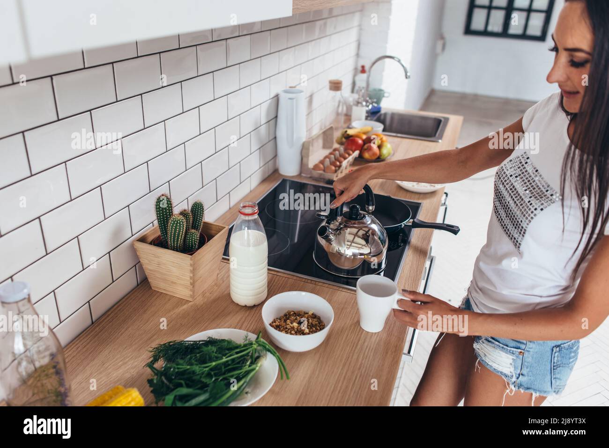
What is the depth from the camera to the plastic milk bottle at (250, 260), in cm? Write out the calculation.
Edges: (248, 201), (248, 306)
Actual size across the view ≈ 26.0 cm
Size in pixels = 306 − 201 = 105 px
Focal length ≈ 460 px
Distance = focal length × actual size / size in pixels = 460 × 26.0 / 105 = 113.9 cm
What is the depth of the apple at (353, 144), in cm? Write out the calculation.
Edges: (344, 144), (363, 144)
Actual size across the view ≈ 9.2 cm
Size in pixels = 363 − 344 = 19 px
Distance = focal length × actual size / size in pixels = 460 × 9.2 / 19 = 222.7 cm
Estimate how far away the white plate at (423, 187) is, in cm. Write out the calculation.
Edges: (395, 182), (444, 186)
Actual size across the view ≈ 19.6 cm
Size in pixels = √((444 − 395)² + (186 − 182)²) = 49 px
Distance = focal length × actual size / size in pixels = 460 × 19.6 / 49 = 184.0 cm
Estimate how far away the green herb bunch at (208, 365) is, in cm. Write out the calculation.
Edges: (146, 382), (287, 368)
Actual size across the view ≈ 27.2 cm
Size in pixels = √((287 − 146)² + (382 − 368)²) = 142 px
Distance = focal length × actual size / size in pixels = 460 × 27.2 / 142 = 88.1 cm
